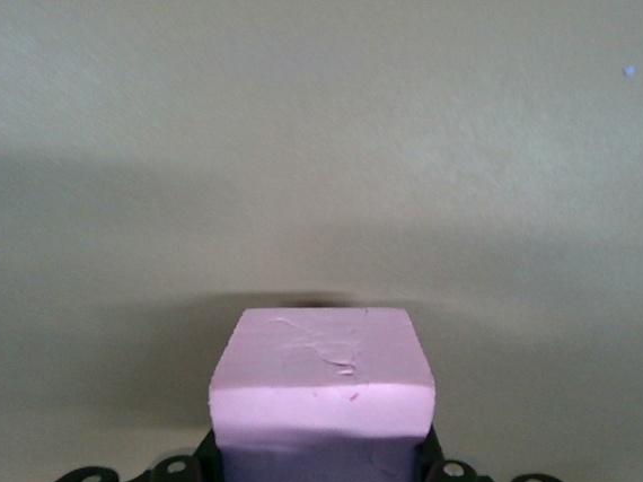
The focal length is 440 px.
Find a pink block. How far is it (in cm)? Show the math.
Position in the image: (322, 392)
Edges: (213, 424), (430, 424)
Size in the image = 430 - 213 = 217 px
Actual size ≈ 6.2 cm
Distance = focal length × actual size / size in the image = 440 × 6.2 / 217 = 12.6 cm
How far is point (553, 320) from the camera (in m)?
0.234
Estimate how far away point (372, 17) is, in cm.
18.6
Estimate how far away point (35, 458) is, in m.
0.206
